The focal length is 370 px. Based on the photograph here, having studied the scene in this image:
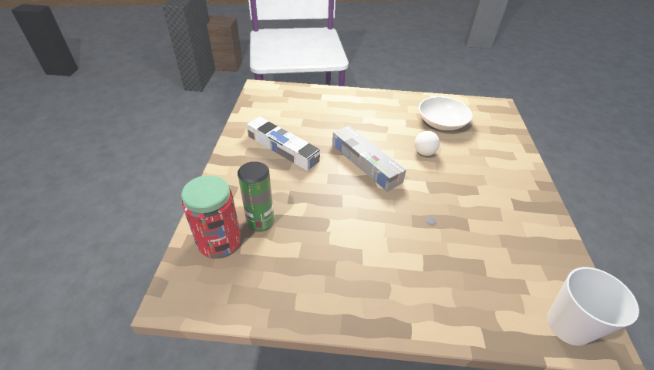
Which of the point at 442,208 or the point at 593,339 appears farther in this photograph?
the point at 442,208

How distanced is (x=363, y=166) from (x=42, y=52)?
246.9cm

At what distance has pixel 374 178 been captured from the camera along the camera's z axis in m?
0.807

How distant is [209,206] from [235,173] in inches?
9.92

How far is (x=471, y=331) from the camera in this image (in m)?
0.580

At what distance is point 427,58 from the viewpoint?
107.89 inches

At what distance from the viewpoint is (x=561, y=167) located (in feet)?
6.311

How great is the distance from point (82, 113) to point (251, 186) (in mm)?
2001

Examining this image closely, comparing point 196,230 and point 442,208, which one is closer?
point 196,230

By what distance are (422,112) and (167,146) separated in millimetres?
1442

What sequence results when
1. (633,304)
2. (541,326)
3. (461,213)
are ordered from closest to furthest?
(633,304)
(541,326)
(461,213)

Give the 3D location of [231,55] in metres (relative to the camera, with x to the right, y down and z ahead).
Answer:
(-0.618, -0.842, 2.430)

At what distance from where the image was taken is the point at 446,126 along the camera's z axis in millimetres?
909

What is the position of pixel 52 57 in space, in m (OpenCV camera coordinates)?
(-1.693, -0.788, 2.315)

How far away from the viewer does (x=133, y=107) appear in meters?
2.180

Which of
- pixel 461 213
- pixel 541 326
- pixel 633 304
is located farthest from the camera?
pixel 461 213

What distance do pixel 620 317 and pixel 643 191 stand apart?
1.709 meters

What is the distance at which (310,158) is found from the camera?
2.661 ft

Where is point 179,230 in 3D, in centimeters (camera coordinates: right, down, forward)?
(-27.6, 8.4, 70.1)

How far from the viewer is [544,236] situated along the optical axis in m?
0.719

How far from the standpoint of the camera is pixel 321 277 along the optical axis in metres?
0.639

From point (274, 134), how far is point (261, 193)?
0.843 feet
